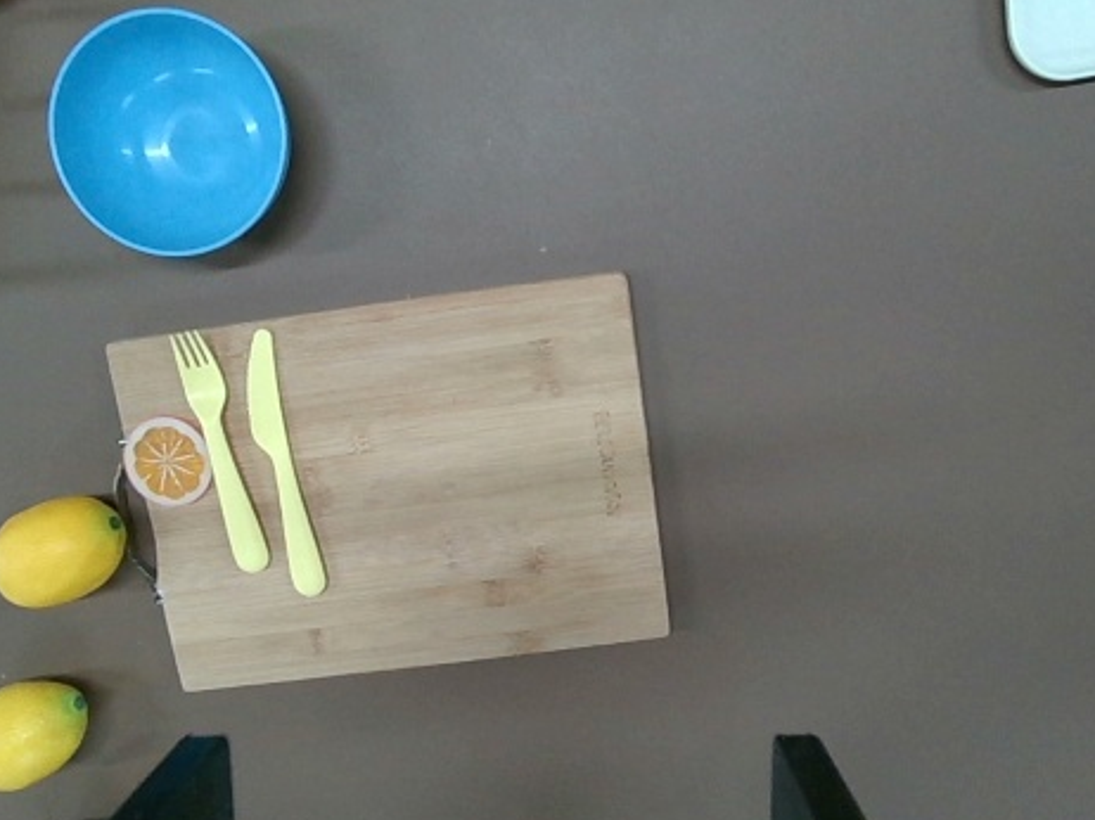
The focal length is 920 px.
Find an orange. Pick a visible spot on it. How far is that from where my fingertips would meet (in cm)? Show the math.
Where the fingertips would meet: pixel (504, 755), depth ≈ 16.4 cm
Orange: pixel (167, 463), depth ≈ 58.1 cm
Ahead = object depth - fingertip depth = 58.1 - 16.4 = 41.7 cm
Right of the fingertips ≈ -24.0 cm
Down from the fingertips ≈ -2.7 cm
Straight-line distance = √(ahead² + right² + down²) = √(41.7² + (-24.0)² + (-2.7)²) = 48.2 cm
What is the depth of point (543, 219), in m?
0.568
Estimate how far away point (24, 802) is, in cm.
64.2
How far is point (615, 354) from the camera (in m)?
0.569
